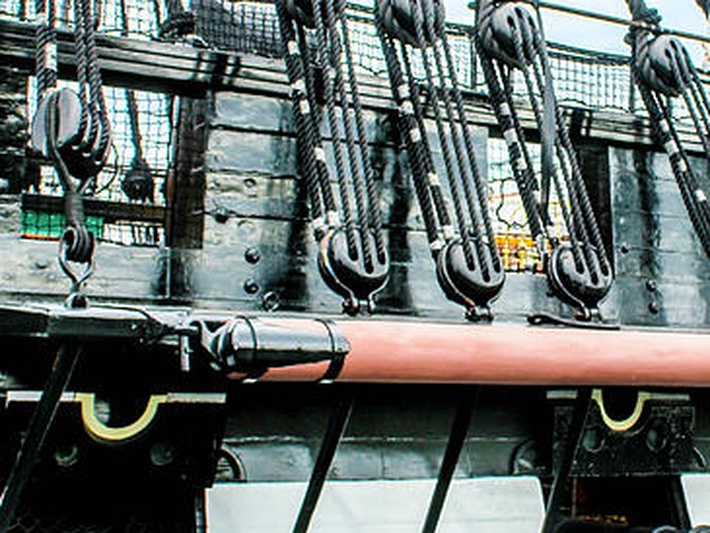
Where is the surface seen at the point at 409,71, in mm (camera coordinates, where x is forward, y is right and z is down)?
(5454, 202, -727)

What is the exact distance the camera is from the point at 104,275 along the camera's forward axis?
4.91m

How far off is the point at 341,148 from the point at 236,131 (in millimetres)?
520

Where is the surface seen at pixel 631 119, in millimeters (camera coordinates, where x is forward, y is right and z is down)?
(6544, 1247, -665)

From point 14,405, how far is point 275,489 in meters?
0.90

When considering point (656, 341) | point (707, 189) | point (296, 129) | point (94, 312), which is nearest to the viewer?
point (94, 312)

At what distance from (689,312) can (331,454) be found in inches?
95.8

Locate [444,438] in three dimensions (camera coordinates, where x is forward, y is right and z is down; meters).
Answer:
(5.26, 0.32, 0.61)

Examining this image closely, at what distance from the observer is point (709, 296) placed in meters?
6.55

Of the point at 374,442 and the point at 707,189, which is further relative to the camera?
the point at 707,189

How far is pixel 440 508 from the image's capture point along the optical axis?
488 centimetres

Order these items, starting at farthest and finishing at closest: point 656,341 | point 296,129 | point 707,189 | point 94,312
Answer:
1. point 707,189
2. point 296,129
3. point 656,341
4. point 94,312

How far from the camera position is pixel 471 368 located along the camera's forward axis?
13.9 ft

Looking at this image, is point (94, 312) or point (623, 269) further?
point (623, 269)

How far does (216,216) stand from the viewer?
206 inches

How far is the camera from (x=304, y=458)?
16.3 ft

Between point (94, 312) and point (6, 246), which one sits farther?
point (6, 246)

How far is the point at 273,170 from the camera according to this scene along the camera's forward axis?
213 inches

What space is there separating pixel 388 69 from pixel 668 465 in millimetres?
1875

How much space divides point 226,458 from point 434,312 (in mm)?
1200

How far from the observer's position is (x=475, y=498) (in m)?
5.27

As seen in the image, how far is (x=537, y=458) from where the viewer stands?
5458 mm

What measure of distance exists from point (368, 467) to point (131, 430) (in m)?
0.90
